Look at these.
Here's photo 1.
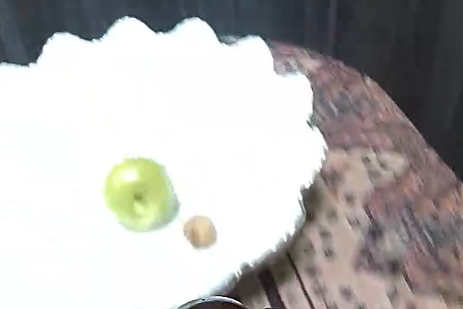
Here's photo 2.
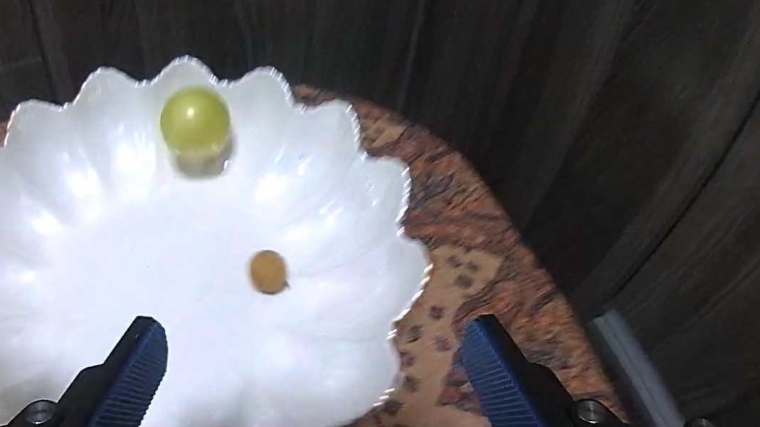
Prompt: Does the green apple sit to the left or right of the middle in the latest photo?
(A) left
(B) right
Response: A

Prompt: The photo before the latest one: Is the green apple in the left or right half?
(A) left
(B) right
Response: A

